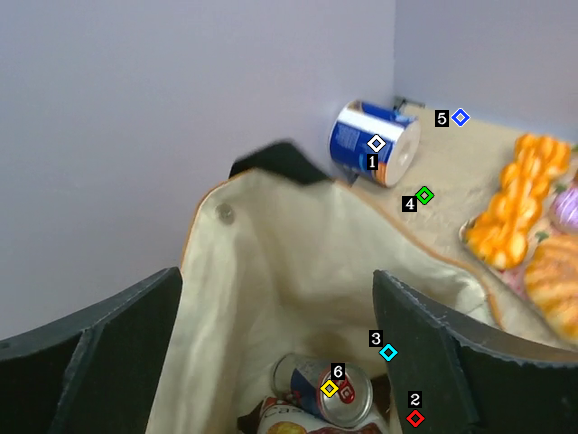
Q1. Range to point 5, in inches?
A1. About 23.8 in from the camera.

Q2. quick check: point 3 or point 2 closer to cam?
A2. I'd say point 2.

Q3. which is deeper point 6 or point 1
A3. My answer is point 1.

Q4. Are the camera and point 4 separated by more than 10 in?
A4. Yes.

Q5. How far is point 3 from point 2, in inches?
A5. My estimate is 1.1 in.

